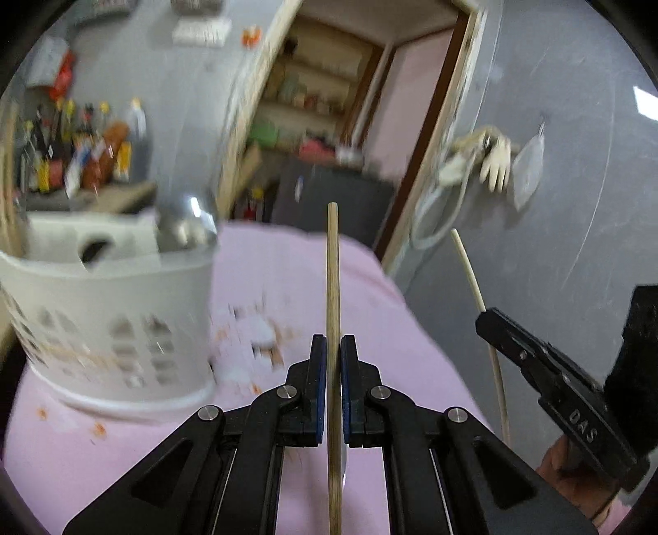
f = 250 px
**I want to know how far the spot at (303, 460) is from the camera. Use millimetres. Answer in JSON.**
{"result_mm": 151}

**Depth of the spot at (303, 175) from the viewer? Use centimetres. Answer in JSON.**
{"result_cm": 118.4}

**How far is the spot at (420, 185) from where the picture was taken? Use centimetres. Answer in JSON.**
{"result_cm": 91.8}

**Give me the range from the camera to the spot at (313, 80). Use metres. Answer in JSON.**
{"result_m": 1.598}

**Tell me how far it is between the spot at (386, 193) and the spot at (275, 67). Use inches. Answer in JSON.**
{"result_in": 54.4}

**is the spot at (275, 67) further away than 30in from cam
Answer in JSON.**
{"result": true}

